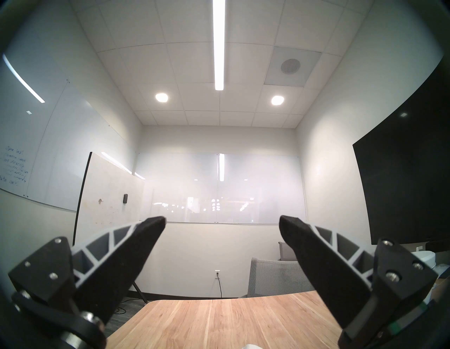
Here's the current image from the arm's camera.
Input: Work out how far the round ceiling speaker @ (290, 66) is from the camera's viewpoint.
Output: 202.7cm
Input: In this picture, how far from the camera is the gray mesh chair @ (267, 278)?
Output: 112.3cm
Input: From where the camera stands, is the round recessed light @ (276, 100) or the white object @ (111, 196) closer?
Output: the white object
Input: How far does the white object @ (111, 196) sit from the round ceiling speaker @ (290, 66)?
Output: 273.9cm
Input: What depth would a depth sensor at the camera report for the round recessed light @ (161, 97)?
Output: 265.0cm
